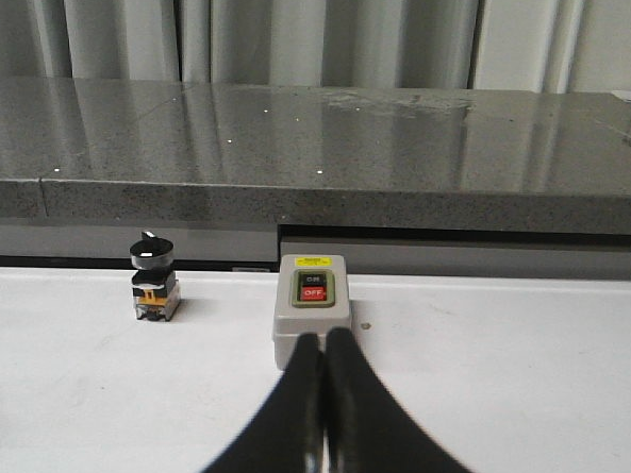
How far does the camera sit from the surface at (75, 372)? In cm, please. Leave out the unit. 39.3
Along the viewing direction, how far away is the surface at (623, 216)? In cm, please. Leave out the unit. 47.3
Say the depth of the surface at (64, 308). In cm, please. Leave out the unit. 47.6
From the camera, how far is the surface at (51, 235)? In cm, please. Leave out the unit. 53.4
Of the surface at (621, 313) and the surface at (71, 4), is the latter farther from the camera? Reply YES or NO. YES.
In this image, is the surface at (303, 275) over 80 cm away from the camera? Reply YES or NO. NO.
